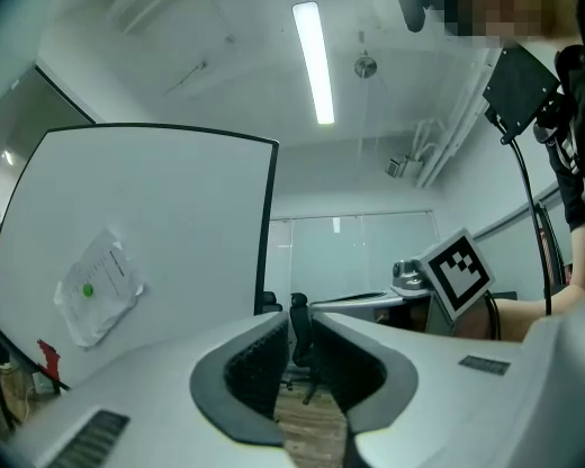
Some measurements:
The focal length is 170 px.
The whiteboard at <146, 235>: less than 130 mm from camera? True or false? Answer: False
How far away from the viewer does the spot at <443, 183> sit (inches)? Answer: About 81.4 in
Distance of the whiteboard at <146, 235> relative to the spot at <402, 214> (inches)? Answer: About 110.0 in
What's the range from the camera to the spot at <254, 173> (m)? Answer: About 0.463 m
